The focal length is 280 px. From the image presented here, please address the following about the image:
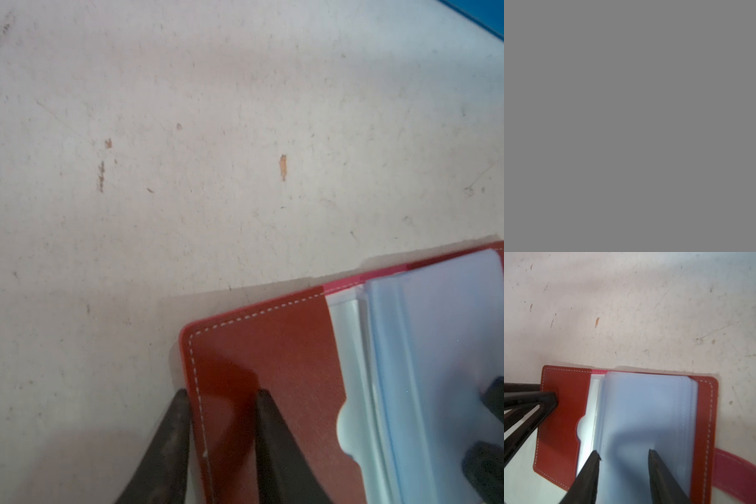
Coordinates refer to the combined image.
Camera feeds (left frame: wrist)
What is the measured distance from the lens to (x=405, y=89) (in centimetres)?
13.4

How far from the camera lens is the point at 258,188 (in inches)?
4.33

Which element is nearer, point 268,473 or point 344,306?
point 268,473

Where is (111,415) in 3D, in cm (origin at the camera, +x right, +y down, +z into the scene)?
(-4.8, 5.2, 9.1)

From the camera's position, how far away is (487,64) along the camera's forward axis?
15.1cm

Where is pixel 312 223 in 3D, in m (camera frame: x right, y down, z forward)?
(0.024, -0.011, 0.117)

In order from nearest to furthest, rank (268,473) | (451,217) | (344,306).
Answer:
1. (268,473)
2. (344,306)
3. (451,217)

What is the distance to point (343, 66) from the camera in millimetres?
124

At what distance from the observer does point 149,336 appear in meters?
0.096

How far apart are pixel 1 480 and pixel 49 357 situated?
3.7cm

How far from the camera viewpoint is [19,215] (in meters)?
0.084

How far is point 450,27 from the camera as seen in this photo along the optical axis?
14.5 centimetres

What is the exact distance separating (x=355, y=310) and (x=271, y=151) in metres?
0.068

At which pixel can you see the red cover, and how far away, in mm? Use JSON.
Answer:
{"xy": [288, 349], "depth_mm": 106}

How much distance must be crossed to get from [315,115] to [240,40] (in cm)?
4.1

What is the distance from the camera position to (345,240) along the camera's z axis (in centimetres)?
12.1
